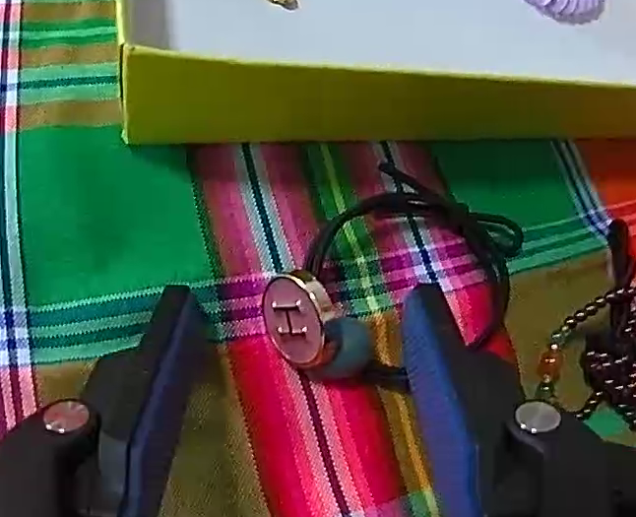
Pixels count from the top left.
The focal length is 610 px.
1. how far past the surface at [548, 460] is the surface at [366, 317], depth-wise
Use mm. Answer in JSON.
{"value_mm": 64}
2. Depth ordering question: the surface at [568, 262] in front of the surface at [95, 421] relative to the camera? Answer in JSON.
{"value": false}
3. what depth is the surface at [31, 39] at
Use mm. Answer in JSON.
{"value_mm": 141}
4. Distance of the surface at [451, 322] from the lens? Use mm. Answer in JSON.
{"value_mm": 109}
